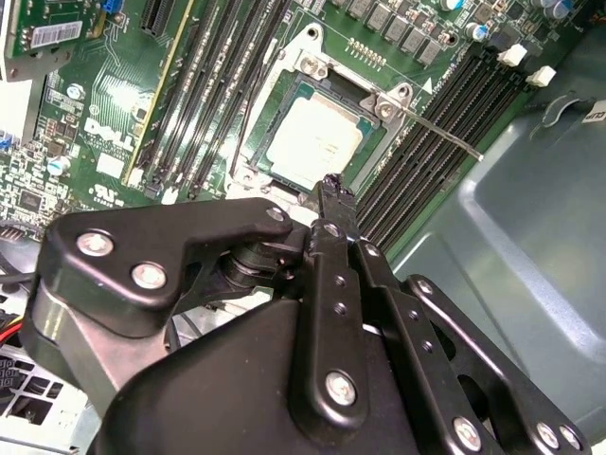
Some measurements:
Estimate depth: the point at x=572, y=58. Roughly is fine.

19 cm.

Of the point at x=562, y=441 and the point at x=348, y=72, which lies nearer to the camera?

I'd say the point at x=562, y=441.

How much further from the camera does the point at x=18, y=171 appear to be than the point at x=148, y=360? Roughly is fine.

That's about 15 cm.

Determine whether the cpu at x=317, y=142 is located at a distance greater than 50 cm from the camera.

No

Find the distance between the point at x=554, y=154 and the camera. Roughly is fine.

18 cm from the camera.

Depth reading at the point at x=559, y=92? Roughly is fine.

19 cm, roughly.

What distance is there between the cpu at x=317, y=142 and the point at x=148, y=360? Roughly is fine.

Estimated: 16 cm.

